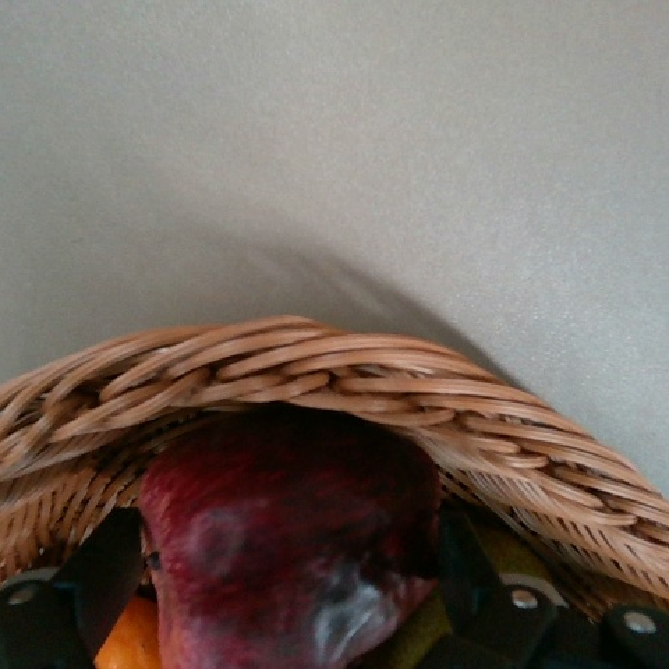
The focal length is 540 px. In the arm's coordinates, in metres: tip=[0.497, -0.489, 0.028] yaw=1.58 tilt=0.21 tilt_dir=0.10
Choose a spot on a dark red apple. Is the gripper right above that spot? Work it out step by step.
Dark red apple: pixel (290, 537)
Going straight down, the gripper lands at: (291, 482)
Offset right in the picture ≈ 0.003 m
Offset up in the picture ≈ 0.029 m, ignoring height (the point only appears below the landing spot because of the viewpoint)
Picture right, in the arm's axes = (cos(yaw), sin(yaw)) = (cos(1.58), sin(1.58)) = (-0.009, 1.000)
Picture up, in the arm's axes = (-sin(yaw), cos(yaw)) = (-1.000, -0.009)
Move = offset right · picture right + offset up · picture up = 0.003 · (-0.009, 1.000) + 0.029 · (-1.000, -0.009) = (-0.029, 0.003) m
Target = tip + move = (0.497, -0.489) + (-0.029, 0.003) = (0.468, -0.486) m
Distance to move = √((-0.029)² + 0.003²) = 0.029 m
Lined up (within 0.02 m)? 0.029 ≥ 0.02, so no
